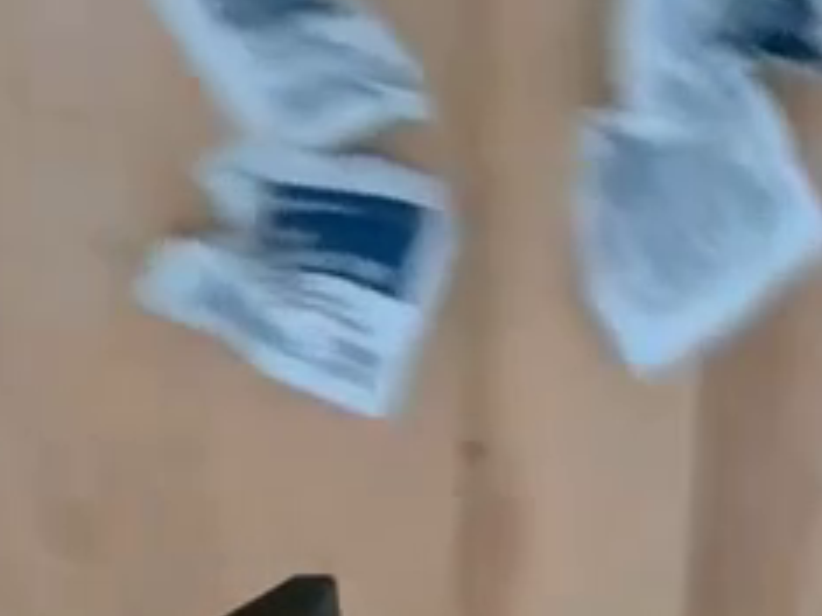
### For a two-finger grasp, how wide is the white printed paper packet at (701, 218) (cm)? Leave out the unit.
4

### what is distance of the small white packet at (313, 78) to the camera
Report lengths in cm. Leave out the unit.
19

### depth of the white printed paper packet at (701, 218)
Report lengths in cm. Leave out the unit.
20

